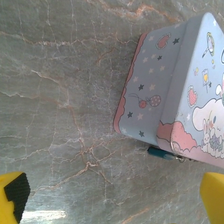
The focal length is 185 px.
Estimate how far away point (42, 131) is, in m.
0.155
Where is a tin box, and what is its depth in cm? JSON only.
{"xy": [198, 89], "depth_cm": 16.3}
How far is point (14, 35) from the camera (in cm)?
13.4
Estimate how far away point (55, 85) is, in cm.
15.8
